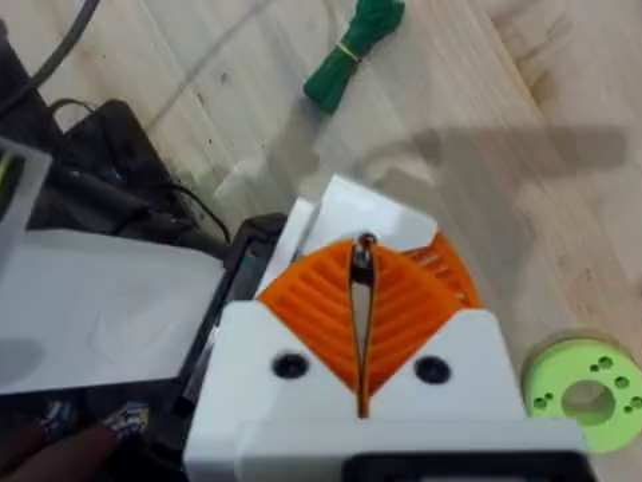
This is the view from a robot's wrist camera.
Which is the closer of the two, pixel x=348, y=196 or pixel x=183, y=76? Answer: Pixel x=348, y=196.
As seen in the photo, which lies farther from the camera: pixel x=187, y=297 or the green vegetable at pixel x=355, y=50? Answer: The green vegetable at pixel x=355, y=50.
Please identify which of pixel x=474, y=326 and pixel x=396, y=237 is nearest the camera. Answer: Pixel x=474, y=326.
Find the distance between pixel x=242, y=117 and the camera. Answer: 41.4 centimetres.
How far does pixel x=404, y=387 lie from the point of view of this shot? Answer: 11.1 centimetres.
